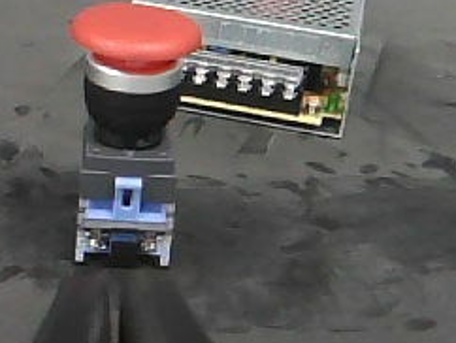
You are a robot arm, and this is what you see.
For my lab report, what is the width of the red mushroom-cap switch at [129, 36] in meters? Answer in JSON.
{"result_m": 0.037}
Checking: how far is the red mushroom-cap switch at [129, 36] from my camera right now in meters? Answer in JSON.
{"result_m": 0.264}
